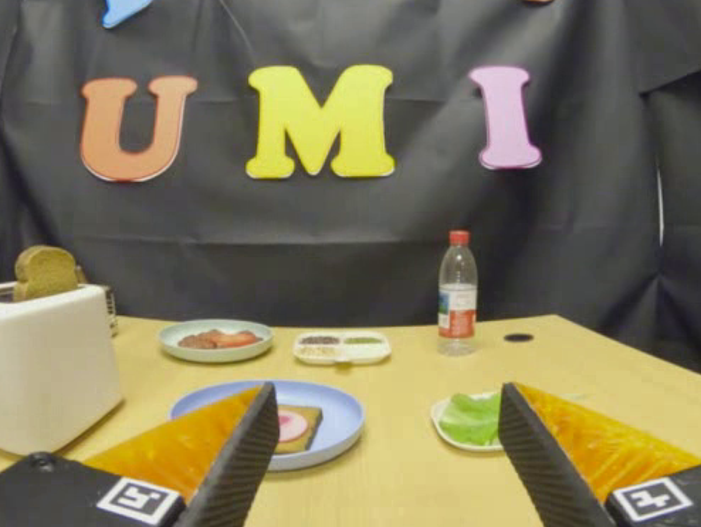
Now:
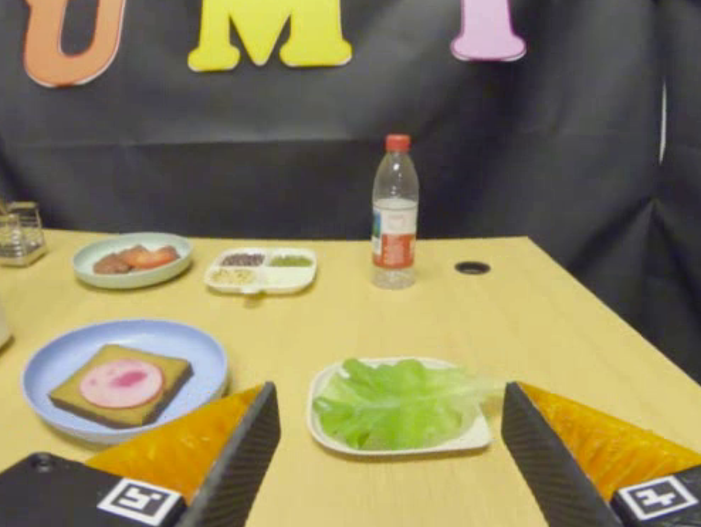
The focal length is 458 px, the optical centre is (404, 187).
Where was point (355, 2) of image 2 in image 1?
[396, 119]
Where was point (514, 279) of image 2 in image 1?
[556, 344]
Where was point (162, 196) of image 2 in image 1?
[220, 289]
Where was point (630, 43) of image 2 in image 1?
[628, 142]
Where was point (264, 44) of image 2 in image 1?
[317, 156]
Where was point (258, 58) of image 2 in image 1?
[312, 169]
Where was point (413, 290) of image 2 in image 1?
[474, 356]
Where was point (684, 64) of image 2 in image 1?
[675, 155]
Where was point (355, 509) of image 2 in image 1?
[503, 489]
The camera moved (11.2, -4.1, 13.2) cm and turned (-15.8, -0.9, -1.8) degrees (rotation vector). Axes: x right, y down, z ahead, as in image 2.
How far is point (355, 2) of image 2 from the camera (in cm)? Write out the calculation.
Match in image 1: (396, 119)
Lens distortion: too large to triangulate
Depth by eye ≈ 89.9 cm
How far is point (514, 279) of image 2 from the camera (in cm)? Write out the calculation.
Match in image 1: (556, 344)
Lens distortion: too large to triangulate
Depth by eye ≈ 66.8 cm
